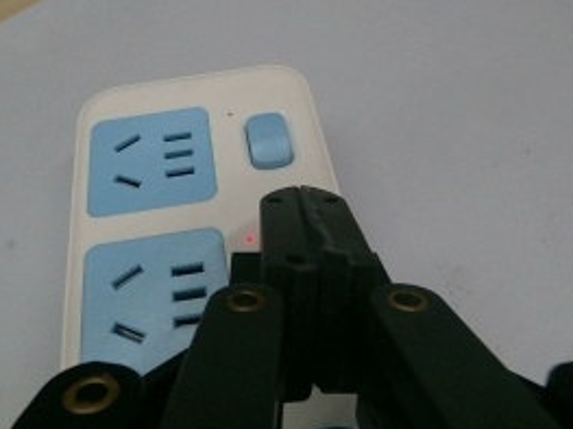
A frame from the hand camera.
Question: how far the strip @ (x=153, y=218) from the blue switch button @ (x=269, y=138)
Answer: 1.5 in

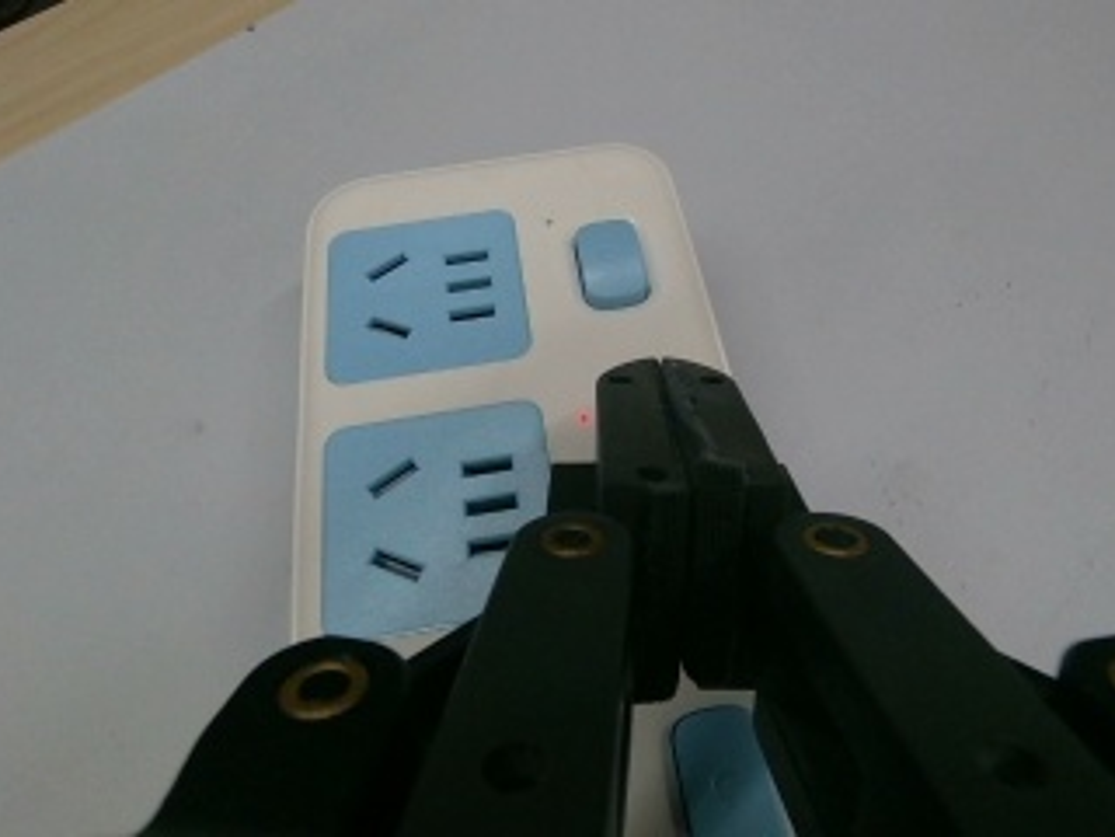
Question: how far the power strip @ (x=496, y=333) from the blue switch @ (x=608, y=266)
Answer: 0.9 in

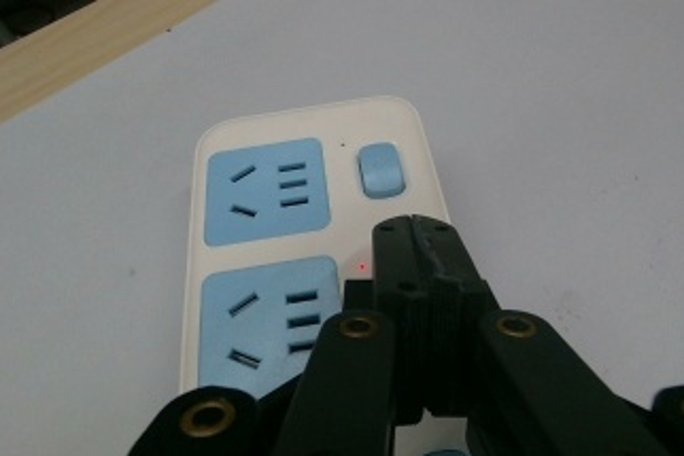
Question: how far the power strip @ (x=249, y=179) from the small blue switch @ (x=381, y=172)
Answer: 1.5 in

